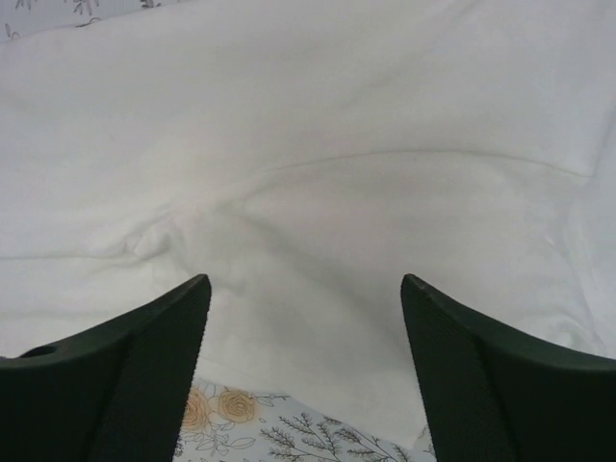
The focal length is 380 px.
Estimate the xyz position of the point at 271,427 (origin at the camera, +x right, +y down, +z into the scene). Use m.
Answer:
(-0.025, 0.132, 0.257)

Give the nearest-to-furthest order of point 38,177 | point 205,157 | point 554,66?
point 554,66 < point 205,157 < point 38,177

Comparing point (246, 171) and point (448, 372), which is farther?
point (246, 171)

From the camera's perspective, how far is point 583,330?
0.647ft

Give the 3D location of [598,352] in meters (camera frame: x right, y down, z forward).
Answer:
(0.154, 0.062, 0.198)

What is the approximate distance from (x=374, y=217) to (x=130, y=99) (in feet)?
0.51

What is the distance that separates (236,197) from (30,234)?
0.514 ft

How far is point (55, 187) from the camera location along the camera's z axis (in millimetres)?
244

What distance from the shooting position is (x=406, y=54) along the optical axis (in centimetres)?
18.2

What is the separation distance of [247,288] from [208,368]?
6.9 cm

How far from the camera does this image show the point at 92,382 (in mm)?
71

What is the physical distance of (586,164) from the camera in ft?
0.58

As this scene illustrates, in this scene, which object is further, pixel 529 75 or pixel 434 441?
pixel 529 75

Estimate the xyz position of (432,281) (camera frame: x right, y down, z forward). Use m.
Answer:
(0.068, 0.026, 0.208)

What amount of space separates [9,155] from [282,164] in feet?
0.61

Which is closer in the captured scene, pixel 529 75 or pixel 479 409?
pixel 479 409

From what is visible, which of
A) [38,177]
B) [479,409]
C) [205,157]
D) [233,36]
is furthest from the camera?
[38,177]

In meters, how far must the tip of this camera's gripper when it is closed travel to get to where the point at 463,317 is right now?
0.07

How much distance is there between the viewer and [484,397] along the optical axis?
0.08 m

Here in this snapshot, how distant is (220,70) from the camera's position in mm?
202

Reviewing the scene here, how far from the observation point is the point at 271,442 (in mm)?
261

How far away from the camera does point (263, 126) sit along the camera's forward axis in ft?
0.67

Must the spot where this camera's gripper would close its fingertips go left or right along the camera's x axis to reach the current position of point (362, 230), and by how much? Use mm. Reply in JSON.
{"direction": "right", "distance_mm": 31}

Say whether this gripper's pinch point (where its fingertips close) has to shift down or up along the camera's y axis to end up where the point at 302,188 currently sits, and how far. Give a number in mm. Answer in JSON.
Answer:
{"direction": "up", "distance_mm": 45}

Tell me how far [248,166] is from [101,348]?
14.9cm

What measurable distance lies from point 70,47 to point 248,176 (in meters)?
0.13

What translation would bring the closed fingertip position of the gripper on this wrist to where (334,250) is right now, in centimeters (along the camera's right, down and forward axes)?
(1.6, -1.0, 6.6)
